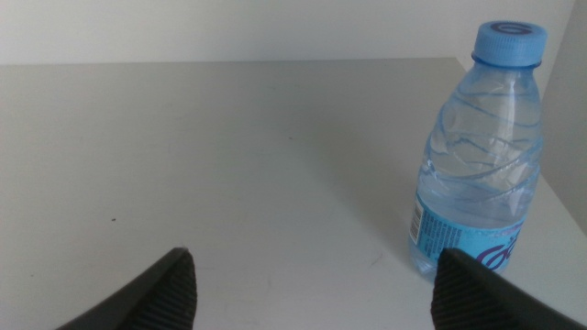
Quick one: fingertip distance to the bottle (cm)? Answer: approx. 14.0 cm
How would the gripper need to translate, in its own coordinates, for its tips to touch the blue ribbed cap (cm)? Answer: 9.3 cm right / 5.7 cm up / 10.1 cm forward
